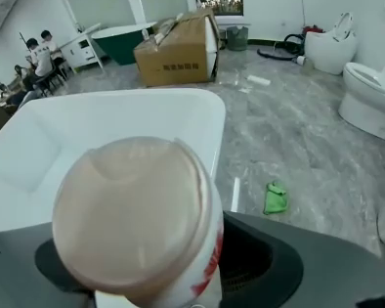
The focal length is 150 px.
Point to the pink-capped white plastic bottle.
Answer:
(138, 215)

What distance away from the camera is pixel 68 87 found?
7.165 ft

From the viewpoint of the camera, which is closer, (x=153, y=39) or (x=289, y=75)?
(x=153, y=39)

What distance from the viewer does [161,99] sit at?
0.450 meters

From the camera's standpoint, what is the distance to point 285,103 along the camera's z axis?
1165 millimetres

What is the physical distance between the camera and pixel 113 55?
1986 mm

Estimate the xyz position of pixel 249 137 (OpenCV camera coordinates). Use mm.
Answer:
(398, -111, 1014)

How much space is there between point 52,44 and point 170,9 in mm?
2783

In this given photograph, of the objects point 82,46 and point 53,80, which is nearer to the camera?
point 82,46

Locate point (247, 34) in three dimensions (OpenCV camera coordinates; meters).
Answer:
(0.890, -1.732, 1.789)

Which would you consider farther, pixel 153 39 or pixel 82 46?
pixel 82 46

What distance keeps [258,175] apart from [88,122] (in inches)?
38.61

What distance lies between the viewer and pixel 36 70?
1654 millimetres

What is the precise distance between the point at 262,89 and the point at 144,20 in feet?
7.884

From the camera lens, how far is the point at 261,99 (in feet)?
4.014

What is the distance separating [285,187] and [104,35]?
9.866 feet

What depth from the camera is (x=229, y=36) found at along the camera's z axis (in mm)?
1816

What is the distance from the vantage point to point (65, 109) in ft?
1.960
